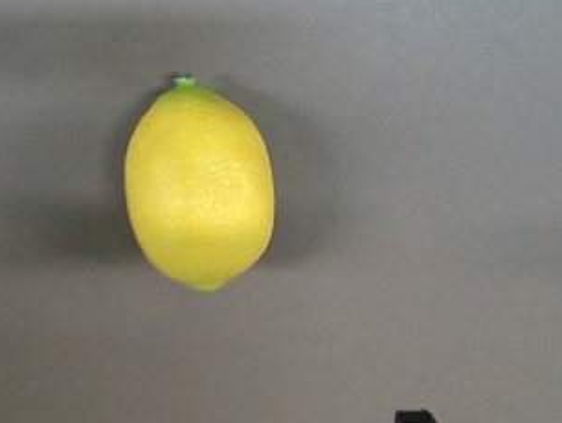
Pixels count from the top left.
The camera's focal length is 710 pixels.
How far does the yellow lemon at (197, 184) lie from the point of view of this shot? 28.9 cm
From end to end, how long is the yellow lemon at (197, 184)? 8.9 cm
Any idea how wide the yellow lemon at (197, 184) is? 6.2 cm
